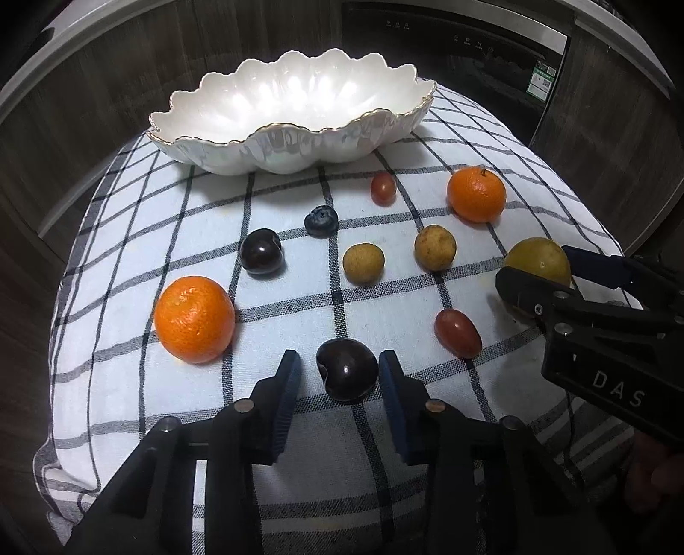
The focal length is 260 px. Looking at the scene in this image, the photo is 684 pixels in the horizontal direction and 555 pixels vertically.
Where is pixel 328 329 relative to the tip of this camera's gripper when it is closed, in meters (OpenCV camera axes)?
(-0.005, -0.015, 0.006)

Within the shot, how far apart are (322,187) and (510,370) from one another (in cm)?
18.3

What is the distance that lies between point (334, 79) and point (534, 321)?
0.354m

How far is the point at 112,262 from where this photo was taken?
0.532 ft

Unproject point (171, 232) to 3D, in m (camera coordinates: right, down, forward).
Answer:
(-0.133, -0.047, 0.176)

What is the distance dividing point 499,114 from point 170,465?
2.208 feet

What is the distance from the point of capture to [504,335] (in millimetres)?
130

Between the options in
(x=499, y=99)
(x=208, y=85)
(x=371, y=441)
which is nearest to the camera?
(x=371, y=441)

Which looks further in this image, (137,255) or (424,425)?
(137,255)

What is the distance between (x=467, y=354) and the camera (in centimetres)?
12.0

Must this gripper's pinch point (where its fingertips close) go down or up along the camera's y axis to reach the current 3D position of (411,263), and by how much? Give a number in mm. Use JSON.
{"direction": "up", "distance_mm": 52}

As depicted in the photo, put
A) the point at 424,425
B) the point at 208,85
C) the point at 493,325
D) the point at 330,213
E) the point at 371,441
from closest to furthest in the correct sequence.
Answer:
the point at 424,425, the point at 371,441, the point at 493,325, the point at 330,213, the point at 208,85

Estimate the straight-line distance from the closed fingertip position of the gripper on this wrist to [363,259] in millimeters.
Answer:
54

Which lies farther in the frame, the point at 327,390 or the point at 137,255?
the point at 137,255

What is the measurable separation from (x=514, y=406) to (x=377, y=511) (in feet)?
0.293

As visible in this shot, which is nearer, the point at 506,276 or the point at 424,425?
the point at 424,425

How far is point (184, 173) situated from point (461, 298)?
0.880 feet

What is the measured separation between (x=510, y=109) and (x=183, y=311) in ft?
2.073

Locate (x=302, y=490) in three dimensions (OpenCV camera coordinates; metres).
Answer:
(-0.016, 0.092, 0.095)

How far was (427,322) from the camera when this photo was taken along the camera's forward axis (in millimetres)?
137

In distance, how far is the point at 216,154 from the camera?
0.142m

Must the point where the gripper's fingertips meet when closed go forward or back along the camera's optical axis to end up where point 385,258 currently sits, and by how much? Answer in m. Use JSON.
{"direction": "forward", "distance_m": 0.028}

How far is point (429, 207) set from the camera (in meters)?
0.182

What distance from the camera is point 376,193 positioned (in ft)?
0.579

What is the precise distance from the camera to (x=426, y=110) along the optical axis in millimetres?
164

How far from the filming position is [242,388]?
12.0 centimetres

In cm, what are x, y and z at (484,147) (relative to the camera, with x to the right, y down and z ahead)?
(16.6, -16.3, 23.1)
